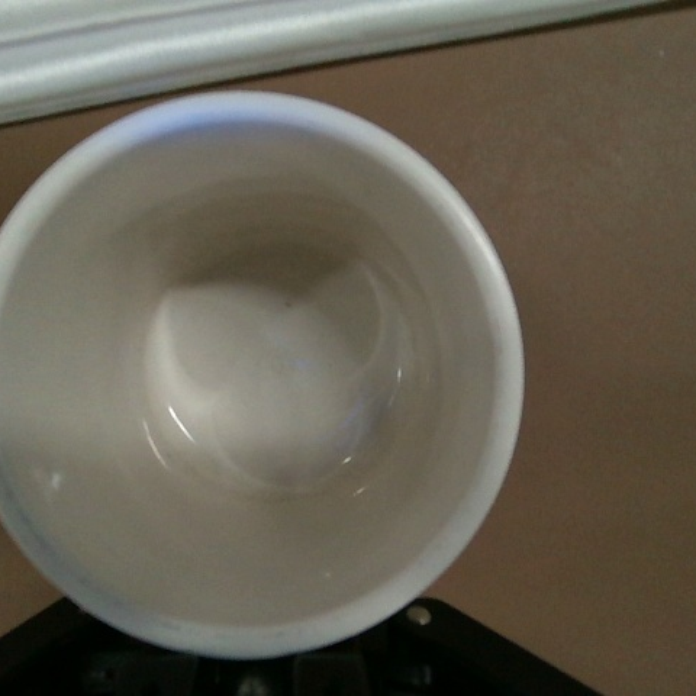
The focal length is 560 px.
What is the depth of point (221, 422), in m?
0.170
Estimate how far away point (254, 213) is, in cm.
14.1
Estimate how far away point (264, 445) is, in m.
0.170
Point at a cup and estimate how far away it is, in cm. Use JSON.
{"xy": [242, 351], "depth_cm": 17.0}
